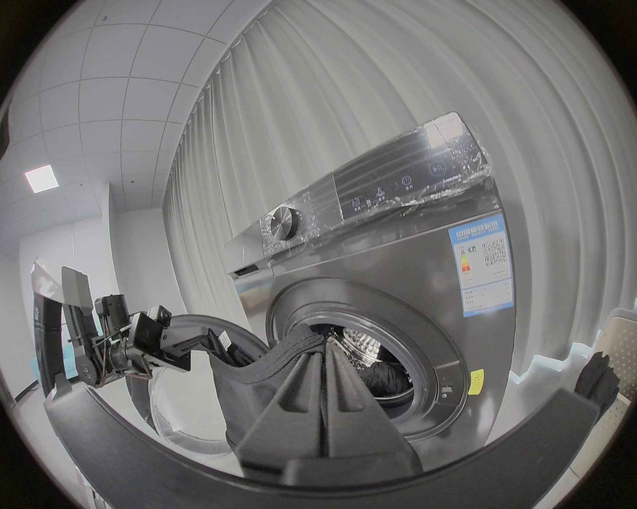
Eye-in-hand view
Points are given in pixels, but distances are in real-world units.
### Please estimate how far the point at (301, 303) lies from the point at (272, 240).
About 13.6 cm

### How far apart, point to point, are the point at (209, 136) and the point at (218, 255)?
About 110.9 cm

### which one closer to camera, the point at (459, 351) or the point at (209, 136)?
The point at (459, 351)

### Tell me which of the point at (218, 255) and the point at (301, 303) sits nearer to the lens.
The point at (301, 303)

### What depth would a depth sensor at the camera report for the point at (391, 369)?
About 44.9 cm

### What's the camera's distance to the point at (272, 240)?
About 32.3 cm

